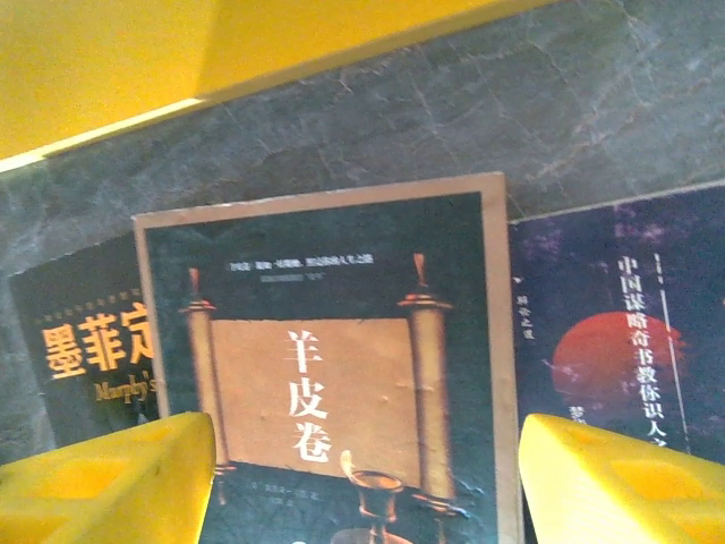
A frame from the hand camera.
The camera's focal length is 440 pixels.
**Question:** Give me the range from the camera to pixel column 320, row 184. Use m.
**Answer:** ~0.182 m

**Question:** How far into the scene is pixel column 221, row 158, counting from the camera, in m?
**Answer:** ~0.197 m

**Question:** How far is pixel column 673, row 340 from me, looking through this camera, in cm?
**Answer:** ~12.8 cm

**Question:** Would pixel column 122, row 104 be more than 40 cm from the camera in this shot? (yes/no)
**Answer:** no

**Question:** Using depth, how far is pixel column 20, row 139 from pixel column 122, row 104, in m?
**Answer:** ~0.073 m

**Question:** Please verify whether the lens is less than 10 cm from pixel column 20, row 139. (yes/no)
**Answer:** no

